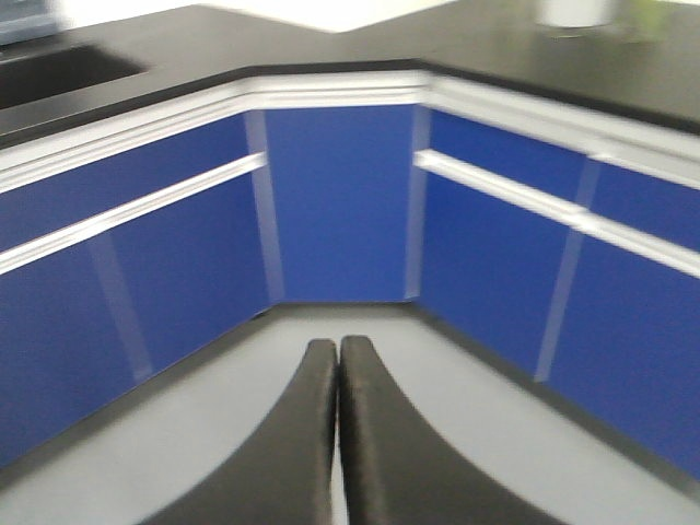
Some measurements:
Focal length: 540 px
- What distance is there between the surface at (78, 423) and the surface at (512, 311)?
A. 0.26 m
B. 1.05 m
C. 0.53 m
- B.
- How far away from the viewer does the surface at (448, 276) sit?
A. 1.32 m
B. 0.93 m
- A.
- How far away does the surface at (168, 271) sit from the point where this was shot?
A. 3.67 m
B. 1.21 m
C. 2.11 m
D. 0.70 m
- B.
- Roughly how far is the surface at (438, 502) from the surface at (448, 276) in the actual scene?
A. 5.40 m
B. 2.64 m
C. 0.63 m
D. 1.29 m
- D.
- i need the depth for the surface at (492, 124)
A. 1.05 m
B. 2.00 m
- A.
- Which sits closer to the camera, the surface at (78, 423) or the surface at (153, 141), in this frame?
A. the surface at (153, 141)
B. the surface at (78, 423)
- A.
